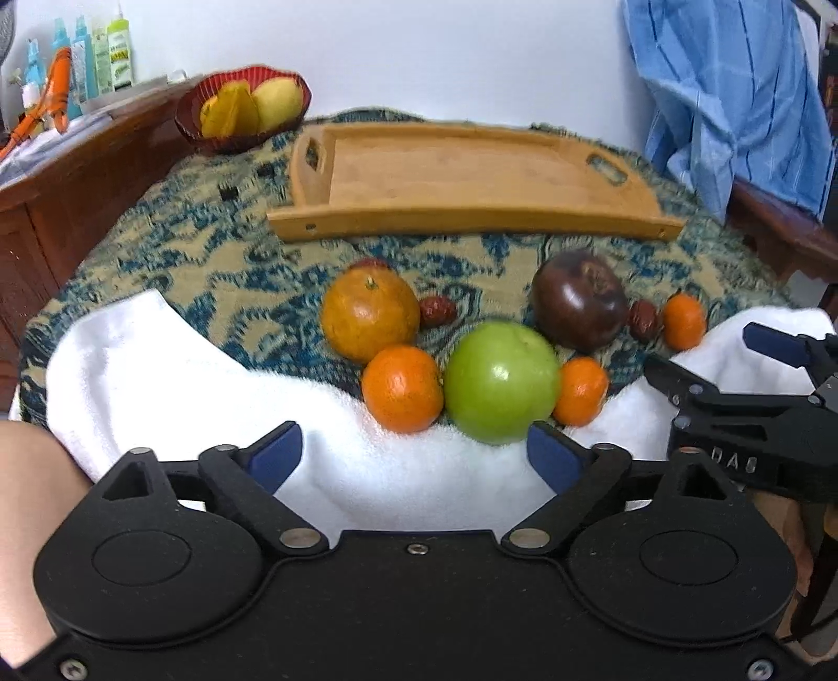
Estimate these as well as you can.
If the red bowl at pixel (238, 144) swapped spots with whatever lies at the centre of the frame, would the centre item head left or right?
left
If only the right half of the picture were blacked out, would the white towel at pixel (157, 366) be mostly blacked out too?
no
